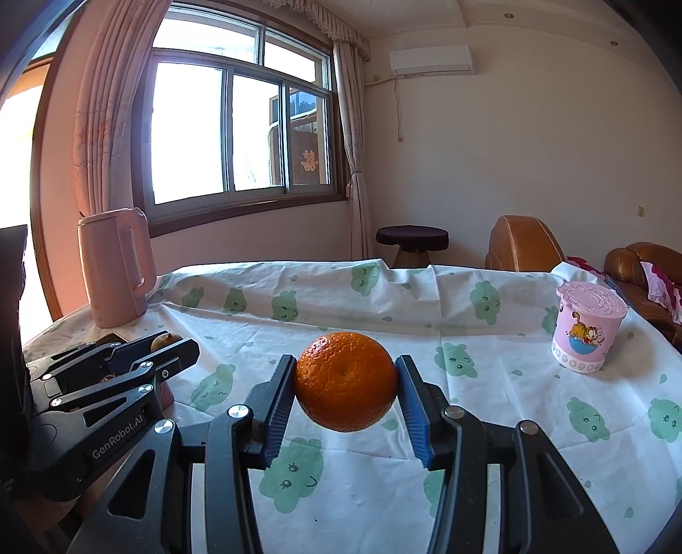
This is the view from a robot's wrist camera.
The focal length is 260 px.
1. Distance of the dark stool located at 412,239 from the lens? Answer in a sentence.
The estimated depth of the dark stool located at 412,239 from the camera is 1.863 m.
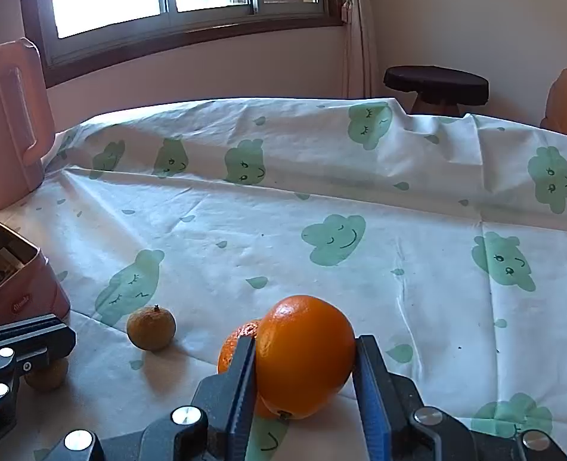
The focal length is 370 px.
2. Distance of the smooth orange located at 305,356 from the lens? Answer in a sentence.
The estimated depth of the smooth orange located at 305,356 from the camera is 0.102 m.
